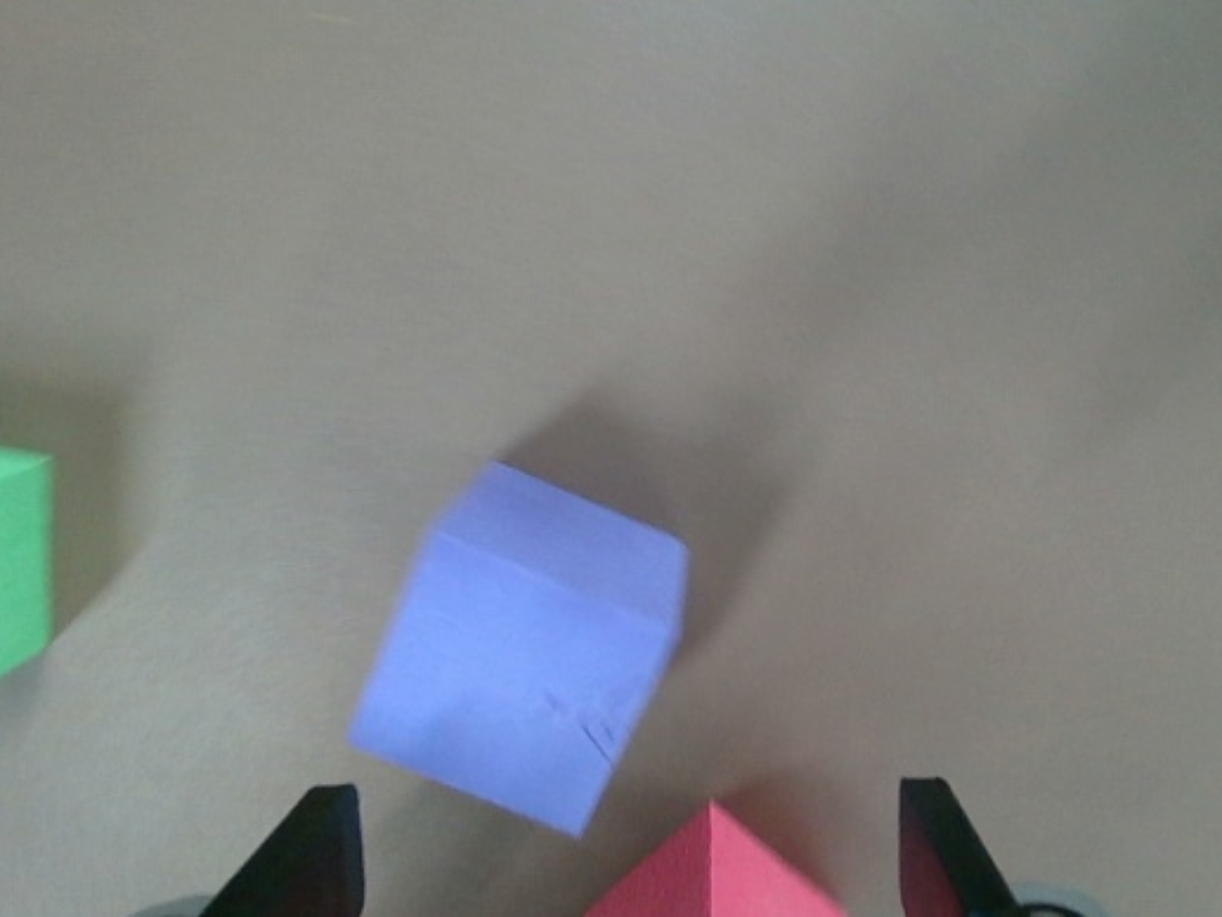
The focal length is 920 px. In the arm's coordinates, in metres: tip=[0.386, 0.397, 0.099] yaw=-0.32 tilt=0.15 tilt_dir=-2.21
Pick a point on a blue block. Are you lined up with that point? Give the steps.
Blue block: at (535, 625)
Going straight down, the gripper lands at: (651, 671)
Offset right in the image ≈ -0.026 m
Offset up in the image ≈ 0.011 m
Image right, in the arm's axes = (cos(yaw), sin(yaw)) = (cos(-0.32), sin(-0.32)) = (0.949, -0.315)
Image up, in the arm's axes = (-sin(yaw), cos(yaw)) = (0.315, 0.949)
Move = offset right · image right + offset up · image up = -0.026 · (0.949, -0.315) + 0.011 · (0.315, 0.949) = (-0.021, 0.019) m
Target = tip + move = (0.386, 0.397) + (-0.021, 0.019) = (0.365, 0.416) m
Distance to move = √((-0.021)² + 0.019²) = 0.028 m
Lined up (within 0.02 m)? 0.028 ≥ 0.02, so no
